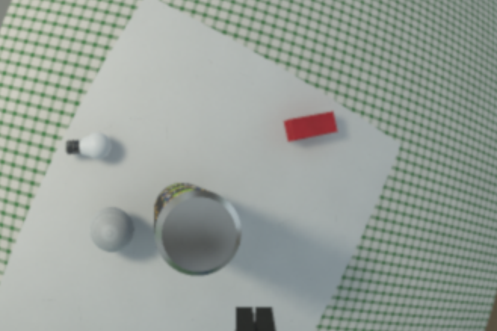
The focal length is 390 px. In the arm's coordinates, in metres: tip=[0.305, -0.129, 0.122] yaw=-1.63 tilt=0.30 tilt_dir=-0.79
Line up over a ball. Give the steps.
Ball: pixel (112, 228)
Spot straight below the gripper: (218, 268)
Error right in the image ≈ -0.073 m
Error up in the image ≈ 0.010 m
Image right, in the arm's axes = (cos(yaw), sin(yaw)) = (cos(-1.63), sin(-1.63)) = (-0.059, -0.998)
Image up, in the arm's axes = (-sin(yaw), cos(yaw)) = (0.998, -0.059)
Move = error right × image right + error up × image up = -0.073 × (-0.059, -0.998) + 0.010 × (0.998, -0.059) = (0.014, 0.072) m
Goal = tip + move = (0.305, -0.129) + (0.014, 0.072) = (0.319, -0.057) m
Length of the move = √(0.014² + 0.072²) = 0.073 m
Already lined up (within 0.02 m)? 0.073 ≥ 0.02, so no
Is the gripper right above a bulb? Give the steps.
Bulb: pixel (89, 145)
Spot straight below the gripper: (218, 268)
Error right in the image ≈ -0.096 m
Error up in the image ≈ 0.078 m
Image right, in the arm's axes = (cos(yaw), sin(yaw)) = (cos(-1.63), sin(-1.63)) = (-0.059, -0.998)
Image up, in the arm's axes = (-sin(yaw), cos(yaw)) = (0.998, -0.059)
Move = error right × image right + error up × image up = -0.096 × (-0.059, -0.998) + 0.078 × (0.998, -0.059) = (0.084, 0.091) m
Goal = tip + move = (0.305, -0.129) + (0.084, 0.091) = (0.389, -0.038) m
Length of the move = √(0.084² + 0.091²) = 0.124 m
Lined up (within 0.02 m)? 0.124 ≥ 0.02, so no
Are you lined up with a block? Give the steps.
Block: pixel (310, 126)
Spot straight below the gripper: (218, 268)
Error right in the image ≈ 0.107 m
Error up in the image ≈ 0.104 m
Image right, in the arm's axes = (cos(yaw), sin(yaw)) = (cos(-1.63), sin(-1.63)) = (-0.059, -0.998)
Image up, in the arm's axes = (-sin(yaw), cos(yaw)) = (0.998, -0.059)
Move = error right × image right + error up × image up = 0.107 × (-0.059, -0.998) + 0.104 × (0.998, -0.059) = (0.097, -0.113) m
Goal = tip + move = (0.305, -0.129) + (0.097, -0.113) = (0.402, -0.242) m
Length of the move = √(0.097² + (-0.113)²) = 0.149 m
Lined up (within 0.02 m)? 0.149 ≥ 0.02, so no
